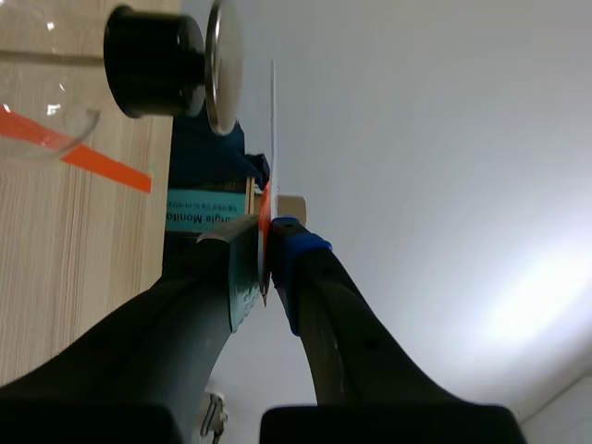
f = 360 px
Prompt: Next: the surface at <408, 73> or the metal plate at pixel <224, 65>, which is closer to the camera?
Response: the metal plate at pixel <224, 65>

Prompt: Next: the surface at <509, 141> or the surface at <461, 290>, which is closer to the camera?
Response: the surface at <509, 141>

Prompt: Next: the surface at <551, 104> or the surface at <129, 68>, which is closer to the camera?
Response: the surface at <129, 68>

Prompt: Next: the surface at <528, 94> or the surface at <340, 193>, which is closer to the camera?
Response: the surface at <528, 94>

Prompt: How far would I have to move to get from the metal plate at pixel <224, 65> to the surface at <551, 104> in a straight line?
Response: 108.5 centimetres

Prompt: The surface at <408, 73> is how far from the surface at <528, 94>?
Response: 32.2 centimetres

